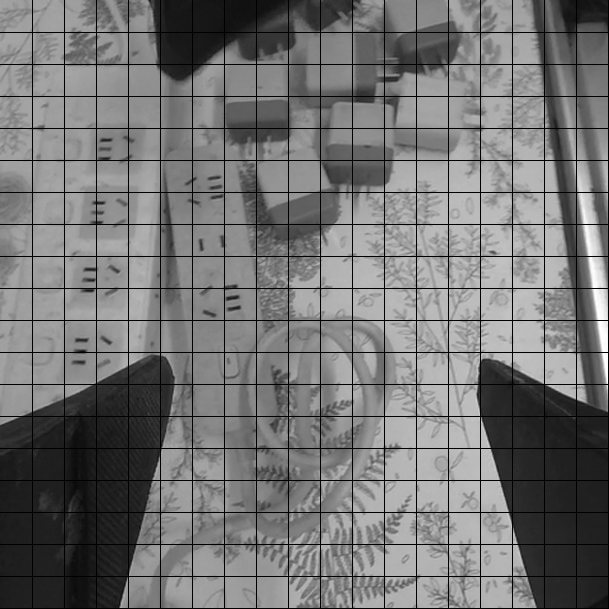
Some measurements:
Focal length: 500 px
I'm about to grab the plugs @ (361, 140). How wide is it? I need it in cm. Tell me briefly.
About 4.1 centimetres.
